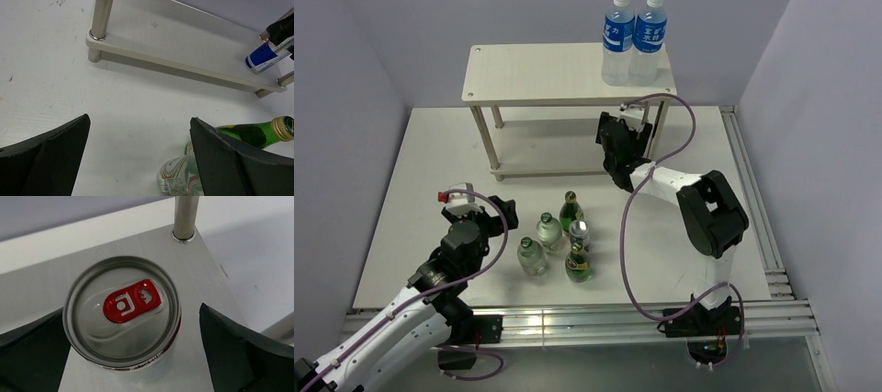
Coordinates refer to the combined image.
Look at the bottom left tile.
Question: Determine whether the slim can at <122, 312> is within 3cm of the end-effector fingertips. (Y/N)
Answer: N

